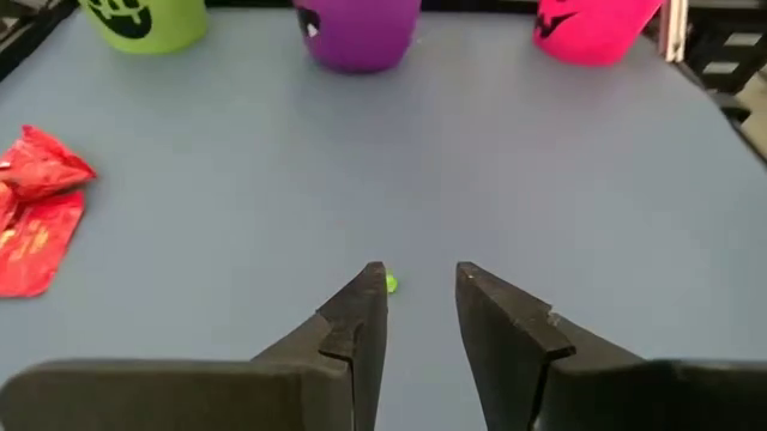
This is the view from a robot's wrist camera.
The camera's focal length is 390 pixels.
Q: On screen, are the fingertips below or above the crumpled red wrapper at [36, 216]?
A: Below.
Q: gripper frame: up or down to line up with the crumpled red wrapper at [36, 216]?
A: Down.
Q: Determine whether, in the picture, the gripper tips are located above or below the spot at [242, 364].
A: Above.
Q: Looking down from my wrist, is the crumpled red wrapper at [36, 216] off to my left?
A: Yep.
